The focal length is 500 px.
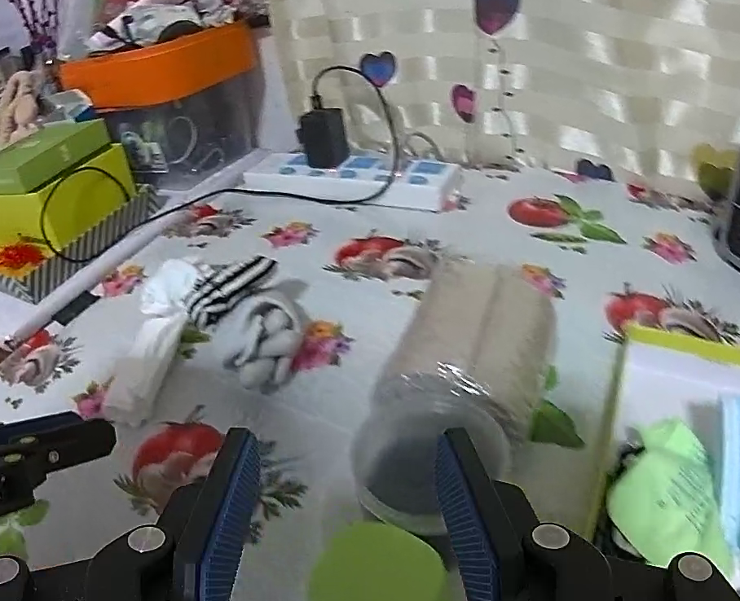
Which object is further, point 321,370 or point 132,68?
point 132,68

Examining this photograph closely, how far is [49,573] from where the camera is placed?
65 mm

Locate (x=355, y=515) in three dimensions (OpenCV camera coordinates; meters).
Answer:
(-0.007, 0.114, 0.249)

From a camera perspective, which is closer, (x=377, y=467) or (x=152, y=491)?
(x=377, y=467)

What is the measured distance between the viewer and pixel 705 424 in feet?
0.843

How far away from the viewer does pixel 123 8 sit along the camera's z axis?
1.864 feet

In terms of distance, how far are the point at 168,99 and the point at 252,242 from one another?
0.242m

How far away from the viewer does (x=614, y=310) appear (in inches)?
14.13

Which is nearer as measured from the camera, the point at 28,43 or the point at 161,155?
the point at 161,155

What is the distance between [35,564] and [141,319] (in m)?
0.241

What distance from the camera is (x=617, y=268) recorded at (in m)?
0.406

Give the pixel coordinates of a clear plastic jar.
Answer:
[403,459]

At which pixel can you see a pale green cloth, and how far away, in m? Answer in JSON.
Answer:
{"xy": [667, 486], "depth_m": 0.196}

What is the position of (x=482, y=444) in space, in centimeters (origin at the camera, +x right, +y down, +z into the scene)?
(5.0, 6.3, 21.0)

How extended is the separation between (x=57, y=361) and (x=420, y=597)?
0.373 meters

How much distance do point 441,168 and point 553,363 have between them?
0.958 feet

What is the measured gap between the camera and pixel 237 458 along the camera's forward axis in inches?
4.03

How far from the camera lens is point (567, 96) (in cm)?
49.0

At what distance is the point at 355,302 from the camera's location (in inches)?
15.75
